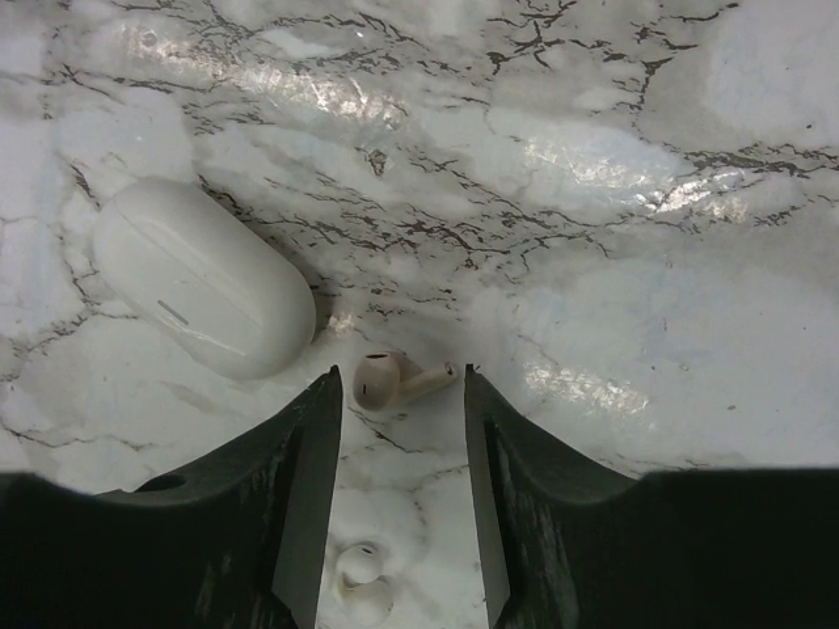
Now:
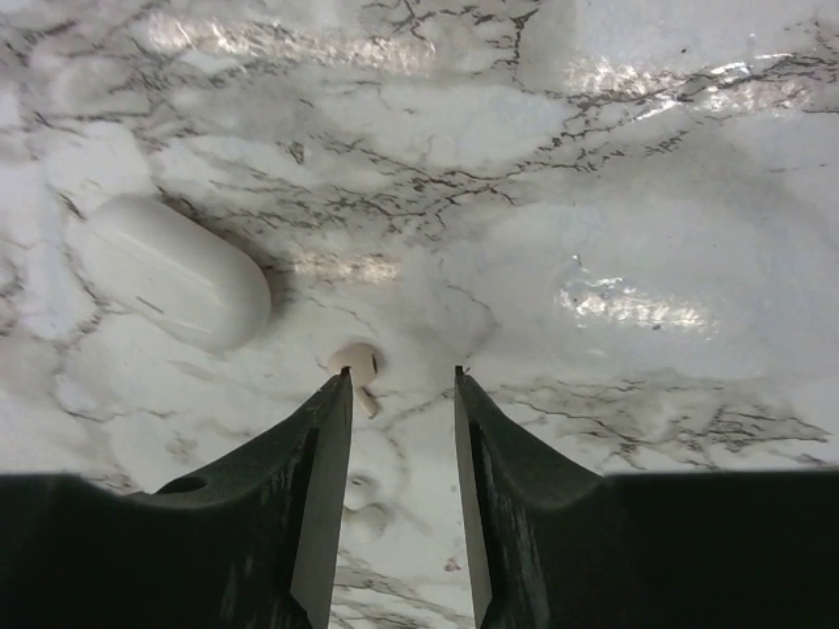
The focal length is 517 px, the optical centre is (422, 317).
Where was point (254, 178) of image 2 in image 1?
[320, 183]
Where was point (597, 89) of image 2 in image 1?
[716, 150]
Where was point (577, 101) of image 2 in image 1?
[694, 159]
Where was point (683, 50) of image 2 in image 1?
[808, 125]
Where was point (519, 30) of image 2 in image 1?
[649, 76]
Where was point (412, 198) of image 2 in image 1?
[498, 233]
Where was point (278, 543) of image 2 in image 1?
on the gripper
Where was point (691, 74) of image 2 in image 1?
[812, 150]
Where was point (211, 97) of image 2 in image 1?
[289, 84]
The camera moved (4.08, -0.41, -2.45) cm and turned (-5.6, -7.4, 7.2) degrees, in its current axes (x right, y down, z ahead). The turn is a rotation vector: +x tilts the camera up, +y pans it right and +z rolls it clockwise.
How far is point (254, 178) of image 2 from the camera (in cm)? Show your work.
In image 1: (320, 183)
Lens distortion: small
With the camera's turn undone = (320, 183) rotated by (5.6, 7.4, -7.2) degrees = (367, 141)
Parallax in x = 367 - 254 = 113 px
Pixels from centre = 367 - 422 = -55 px
Depth = (focal length * move right - pixels from centre * move ahead) / parallax = (517 * 4.08 - (-55) * (-2.45)) / 113 = (2109.36 - 134.75) / 113 = 1974.61 / 113 = 17.5 cm
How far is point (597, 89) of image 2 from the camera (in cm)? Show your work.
In image 1: (716, 150)
Lens distortion: small
With the camera's turn undone = (716, 150) rotated by (5.6, 7.4, -7.2) degrees = (797, 29)
Parallax in x = 797 - 597 = 200 px
Pixels from centre = 797 - 422 = 375 px
Depth = (focal length * move right - pixels from centre * move ahead) / parallax = (517 * 4.08 - 375 * (-2.45)) / 200 = (2109.36 - (-918.75)) / 200 = 3028.11 / 200 = 15.1 cm
